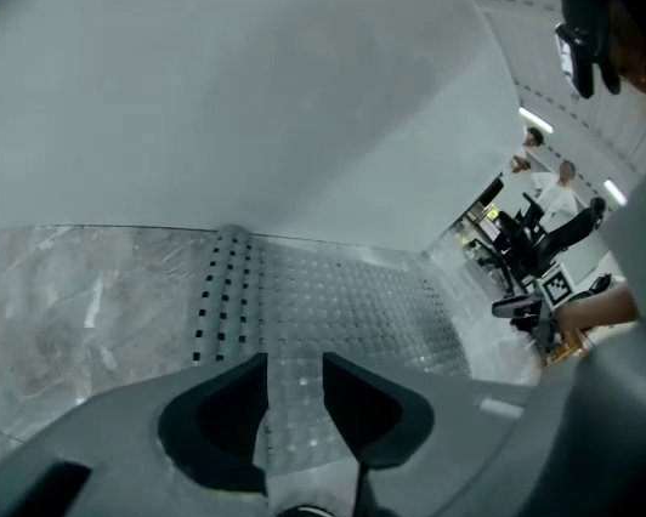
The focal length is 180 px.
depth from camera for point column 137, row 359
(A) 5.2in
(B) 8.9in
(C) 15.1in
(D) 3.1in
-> A
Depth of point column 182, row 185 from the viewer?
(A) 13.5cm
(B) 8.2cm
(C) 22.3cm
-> C
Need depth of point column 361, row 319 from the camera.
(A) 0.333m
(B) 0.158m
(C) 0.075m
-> A
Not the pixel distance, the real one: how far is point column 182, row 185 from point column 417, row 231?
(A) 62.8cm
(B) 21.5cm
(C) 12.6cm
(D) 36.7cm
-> A
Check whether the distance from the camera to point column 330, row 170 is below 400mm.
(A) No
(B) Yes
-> B
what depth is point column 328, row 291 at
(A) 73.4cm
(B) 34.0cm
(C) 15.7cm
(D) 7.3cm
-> B
